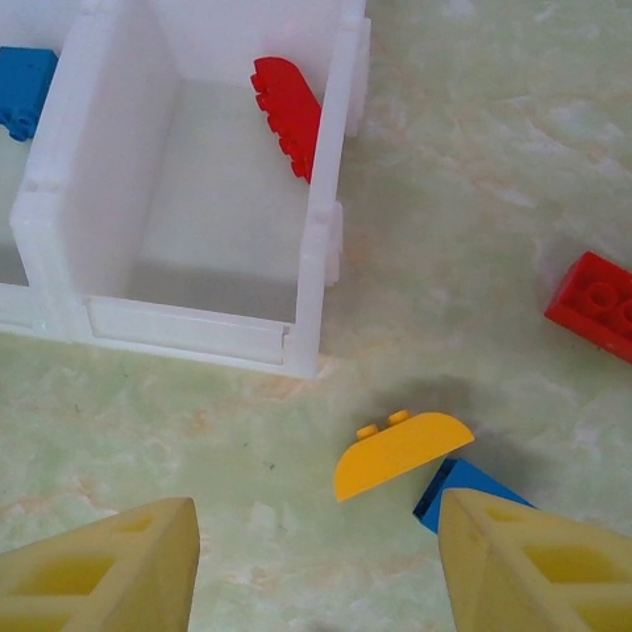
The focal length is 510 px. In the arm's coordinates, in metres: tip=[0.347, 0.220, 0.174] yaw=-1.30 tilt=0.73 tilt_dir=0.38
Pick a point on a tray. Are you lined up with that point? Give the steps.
Tray: at (186, 331)
Going straight down, the gripper lands at: (347, 491)
Error right in the picture ≈ -0.068 m
Error up in the picture ≈ 0.070 m
Picture right, in the arm's axes = (cos(yaw), sin(yaw)) = (cos(-1.30), sin(-1.30)) = (0.267, -0.964)
Picture up, in the arm's axes = (-sin(yaw), cos(yaw)) = (0.964, 0.267)
Move = error right × picture right + error up × picture up = -0.068 × (0.267, -0.964) + 0.070 × (0.964, 0.267) = (0.049, 0.084) m
Target = tip + move = (0.347, 0.220) + (0.049, 0.084) = (0.396, 0.304) m
Distance to move = √(0.049² + 0.084²) = 0.097 m
Lined up (within 0.02 m)? 0.097 ≥ 0.02, so no
